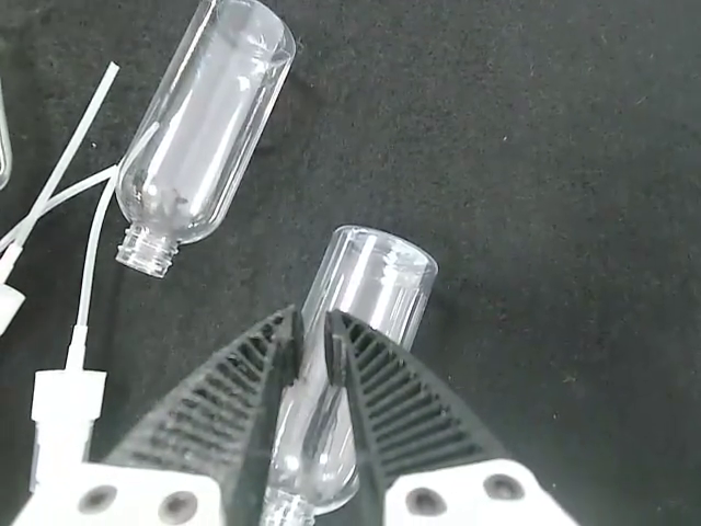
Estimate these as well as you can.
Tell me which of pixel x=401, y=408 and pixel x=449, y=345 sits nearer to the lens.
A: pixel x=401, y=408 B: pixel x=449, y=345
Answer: A
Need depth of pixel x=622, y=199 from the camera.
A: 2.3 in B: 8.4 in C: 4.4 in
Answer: B
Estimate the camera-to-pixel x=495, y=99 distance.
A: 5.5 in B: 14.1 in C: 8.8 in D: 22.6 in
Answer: C
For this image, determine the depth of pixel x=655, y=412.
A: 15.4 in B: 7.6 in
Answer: B
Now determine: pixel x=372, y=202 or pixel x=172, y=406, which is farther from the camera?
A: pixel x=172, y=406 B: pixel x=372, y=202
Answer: B
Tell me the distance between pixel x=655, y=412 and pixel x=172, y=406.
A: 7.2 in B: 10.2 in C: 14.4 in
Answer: A
